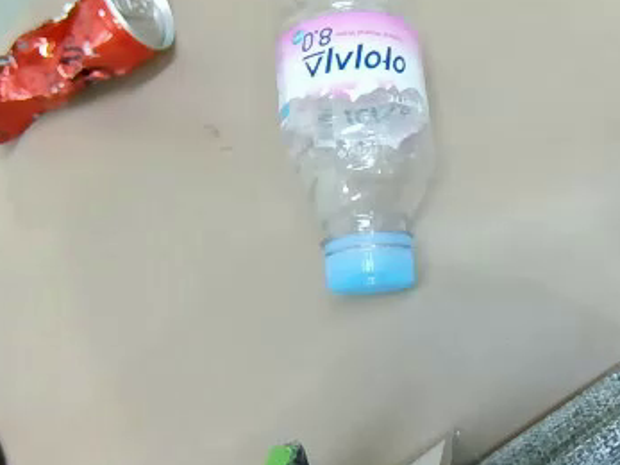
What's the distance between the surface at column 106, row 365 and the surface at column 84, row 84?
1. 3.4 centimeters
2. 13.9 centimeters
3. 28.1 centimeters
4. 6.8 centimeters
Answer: 2
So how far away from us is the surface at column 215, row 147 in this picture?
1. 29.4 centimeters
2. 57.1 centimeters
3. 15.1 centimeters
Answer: 1
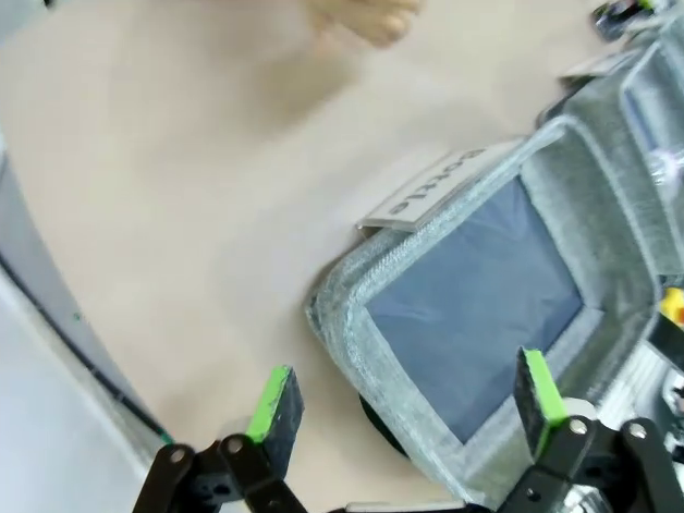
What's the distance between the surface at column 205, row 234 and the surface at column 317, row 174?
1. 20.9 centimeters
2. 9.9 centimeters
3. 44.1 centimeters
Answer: 2
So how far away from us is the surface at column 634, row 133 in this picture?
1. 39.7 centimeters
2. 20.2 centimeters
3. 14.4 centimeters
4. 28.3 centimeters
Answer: 4
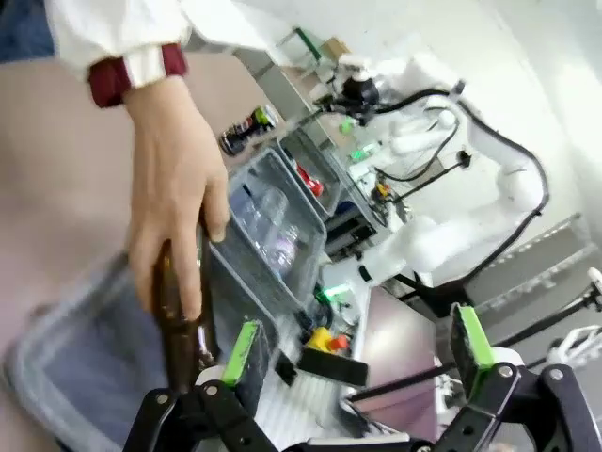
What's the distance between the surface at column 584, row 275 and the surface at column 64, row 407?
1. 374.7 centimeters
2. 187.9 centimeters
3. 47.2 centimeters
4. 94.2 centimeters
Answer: 1
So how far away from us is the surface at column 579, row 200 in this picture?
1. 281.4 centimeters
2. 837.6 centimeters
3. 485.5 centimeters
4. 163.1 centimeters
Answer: 1
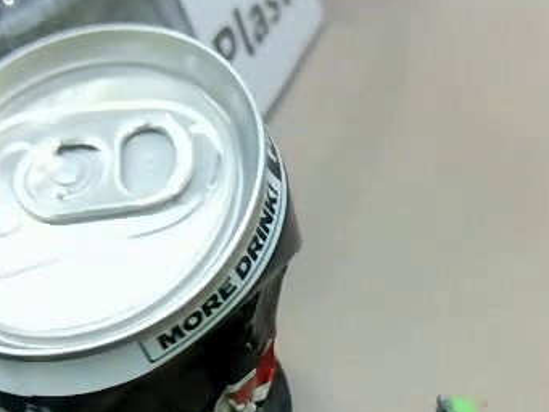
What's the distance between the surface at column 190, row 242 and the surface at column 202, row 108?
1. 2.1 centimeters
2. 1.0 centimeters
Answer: 1
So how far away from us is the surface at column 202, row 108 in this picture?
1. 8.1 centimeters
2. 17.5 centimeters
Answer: 1
